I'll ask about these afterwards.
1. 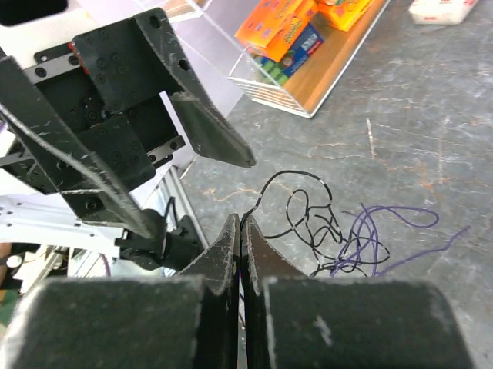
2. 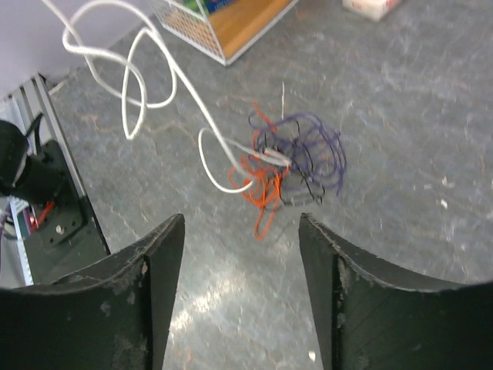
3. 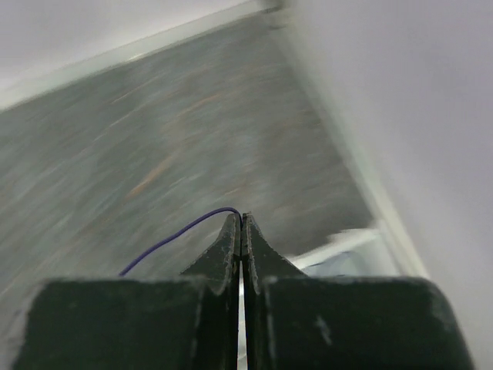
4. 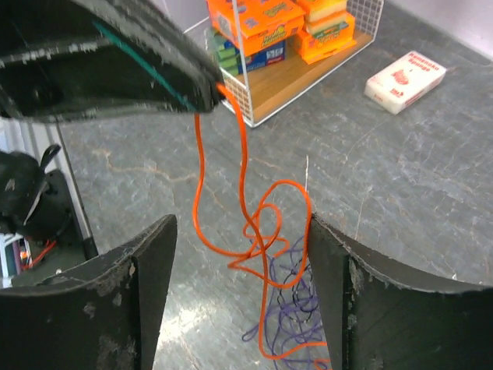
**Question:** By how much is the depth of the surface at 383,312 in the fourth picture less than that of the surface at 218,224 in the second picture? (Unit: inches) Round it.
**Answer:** 12 inches.

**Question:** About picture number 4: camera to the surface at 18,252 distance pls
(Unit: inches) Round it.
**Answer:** 17 inches.

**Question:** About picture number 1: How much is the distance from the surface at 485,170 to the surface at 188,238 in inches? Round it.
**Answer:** 19 inches.

